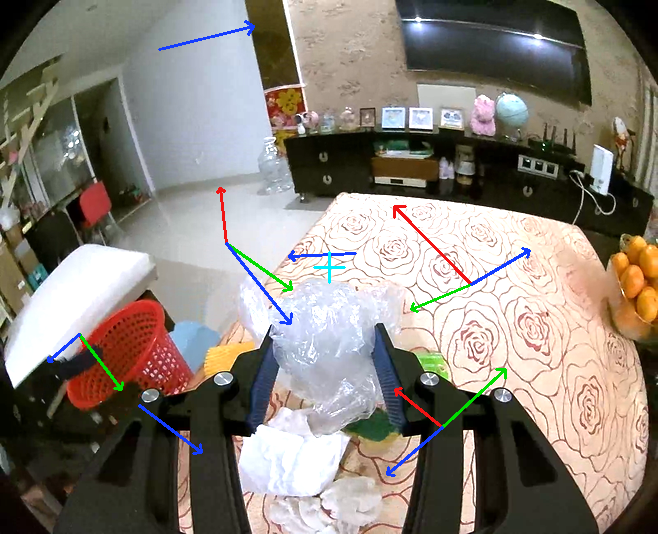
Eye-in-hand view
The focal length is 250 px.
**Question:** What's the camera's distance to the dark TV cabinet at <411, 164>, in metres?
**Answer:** It's about 1.21 metres away.

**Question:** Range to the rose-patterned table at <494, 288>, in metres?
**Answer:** Roughly 0.31 metres from the viewpoint.

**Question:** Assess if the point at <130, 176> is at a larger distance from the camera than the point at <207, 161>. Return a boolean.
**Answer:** True

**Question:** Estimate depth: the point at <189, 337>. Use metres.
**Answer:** 0.48 metres.

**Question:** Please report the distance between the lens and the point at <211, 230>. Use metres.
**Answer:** Roughly 1.57 metres from the viewpoint.

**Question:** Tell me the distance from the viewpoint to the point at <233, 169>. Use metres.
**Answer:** About 2.24 metres.

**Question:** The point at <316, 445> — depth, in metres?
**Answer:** 0.17 metres or so.

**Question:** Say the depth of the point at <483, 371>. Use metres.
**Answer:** That's 0.23 metres.

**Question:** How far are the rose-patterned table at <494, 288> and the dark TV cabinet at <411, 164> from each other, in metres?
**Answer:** Roughly 1.10 metres.

